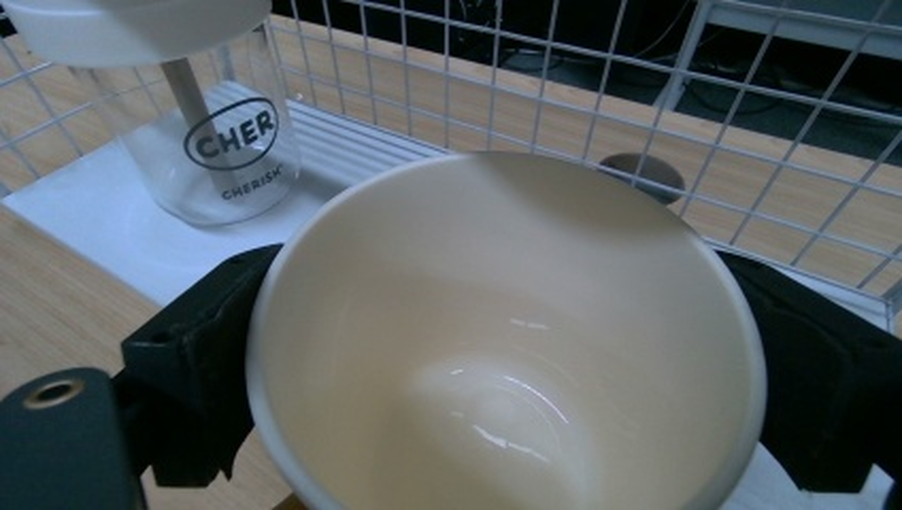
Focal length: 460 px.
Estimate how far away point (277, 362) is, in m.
0.077
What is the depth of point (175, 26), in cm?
14.6
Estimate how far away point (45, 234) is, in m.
0.228
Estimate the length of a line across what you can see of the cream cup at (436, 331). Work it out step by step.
Physical size ≈ 8.1 cm
Edges: (252, 331), (756, 331)
Size in the image = 756 − 252 = 504 px
